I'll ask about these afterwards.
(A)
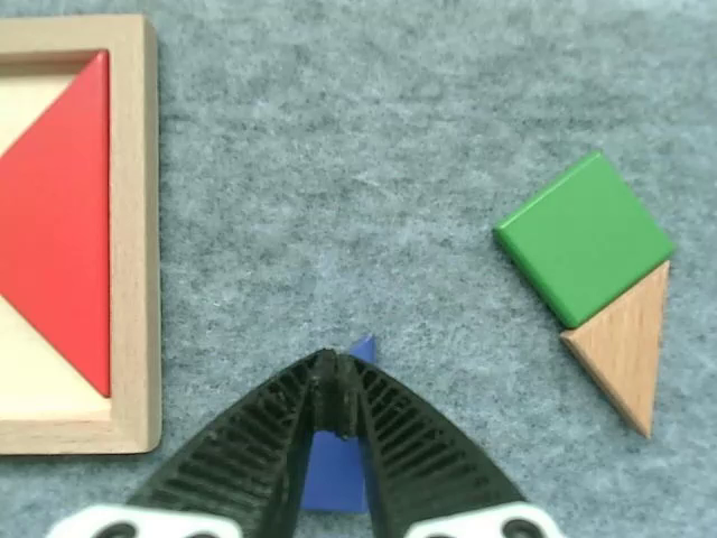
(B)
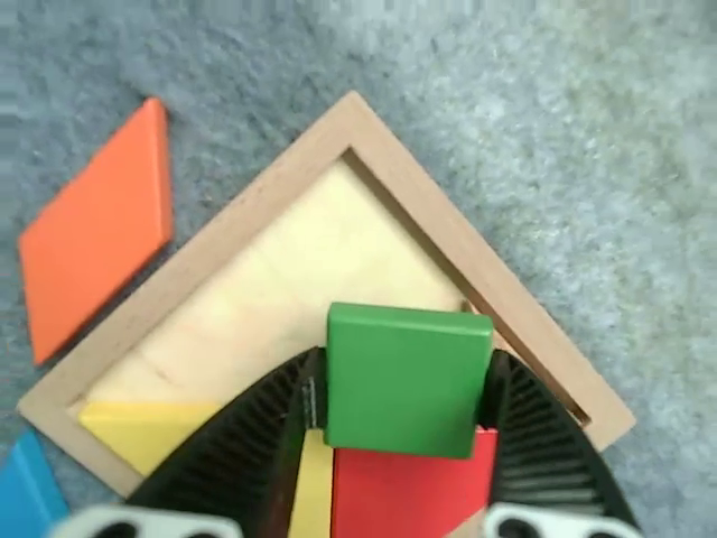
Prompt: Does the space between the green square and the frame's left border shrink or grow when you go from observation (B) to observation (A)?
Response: Grow

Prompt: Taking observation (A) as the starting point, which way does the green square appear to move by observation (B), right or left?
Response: Left

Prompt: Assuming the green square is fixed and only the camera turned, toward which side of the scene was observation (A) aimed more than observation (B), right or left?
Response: Left

